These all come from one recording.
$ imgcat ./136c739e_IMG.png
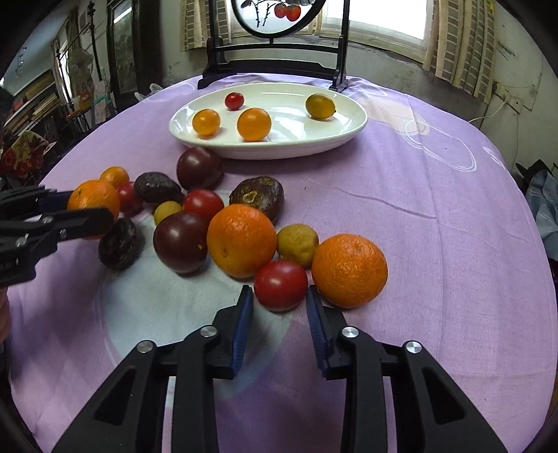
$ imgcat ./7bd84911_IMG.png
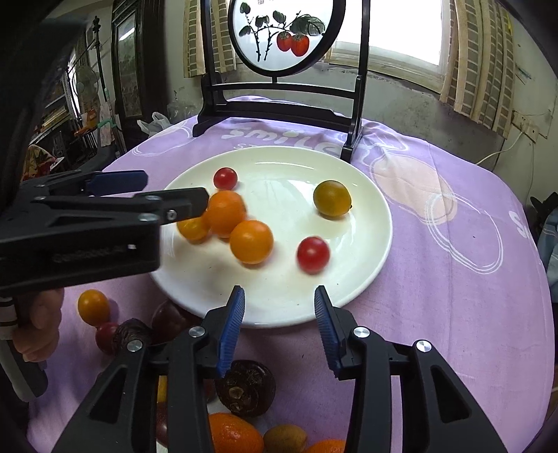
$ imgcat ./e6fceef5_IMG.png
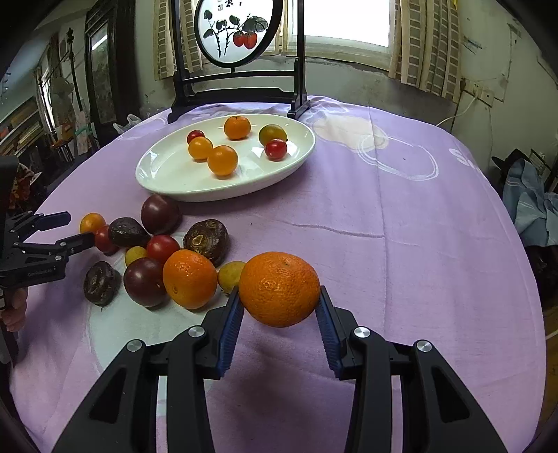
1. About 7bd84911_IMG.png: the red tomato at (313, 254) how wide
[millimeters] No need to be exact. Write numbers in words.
twenty-eight millimetres
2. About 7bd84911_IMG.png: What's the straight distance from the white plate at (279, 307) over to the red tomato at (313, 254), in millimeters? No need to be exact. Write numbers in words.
fifty millimetres
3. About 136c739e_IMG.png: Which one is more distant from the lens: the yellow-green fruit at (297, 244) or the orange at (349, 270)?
the yellow-green fruit
